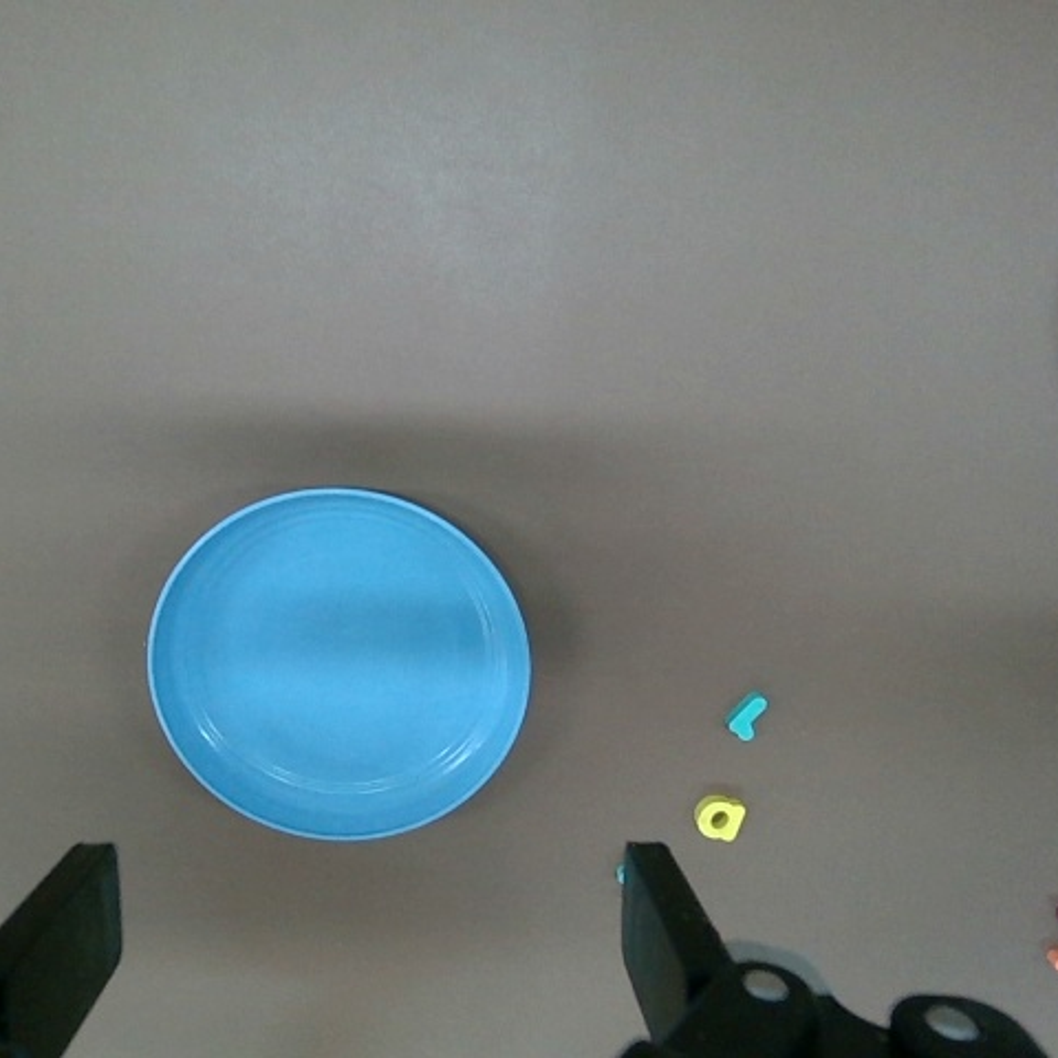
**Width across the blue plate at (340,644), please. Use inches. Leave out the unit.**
7.8

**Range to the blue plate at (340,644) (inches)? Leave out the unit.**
18.2

